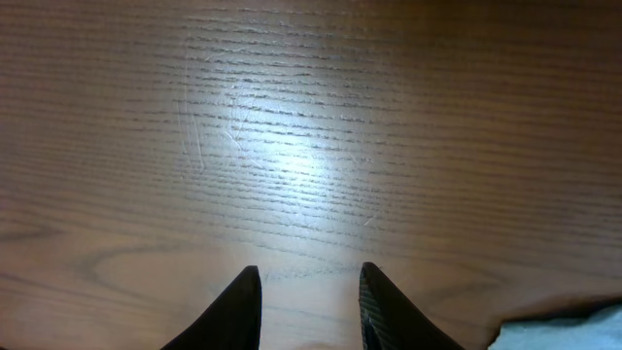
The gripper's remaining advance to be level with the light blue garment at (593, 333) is 3 in.
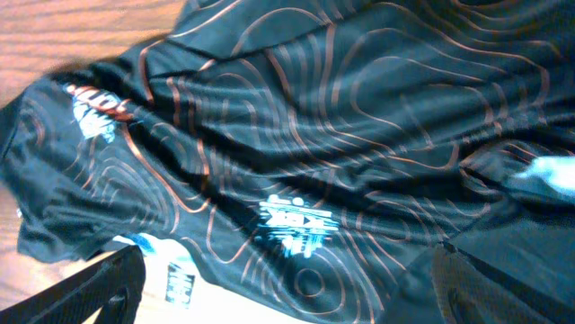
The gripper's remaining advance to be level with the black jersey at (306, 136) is 7 in.
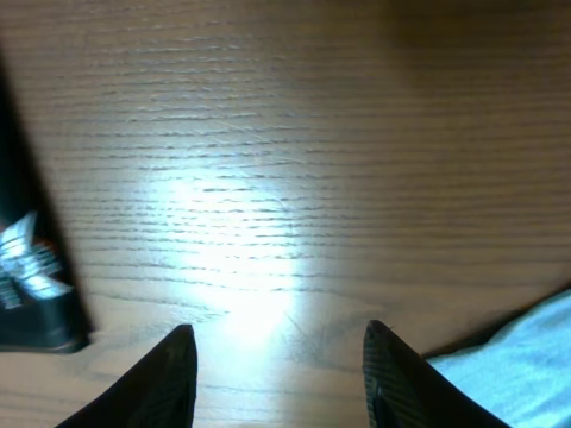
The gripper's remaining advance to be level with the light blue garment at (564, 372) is 4 in.
